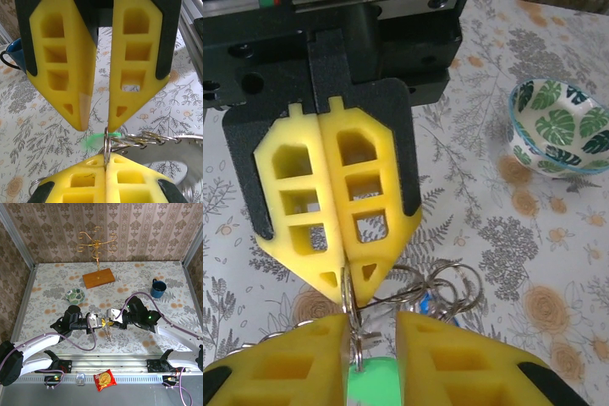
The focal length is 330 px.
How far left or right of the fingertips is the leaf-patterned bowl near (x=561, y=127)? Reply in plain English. 8.7 inches right.
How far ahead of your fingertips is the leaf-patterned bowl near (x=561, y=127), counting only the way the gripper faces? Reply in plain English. Something like 12.0 inches.
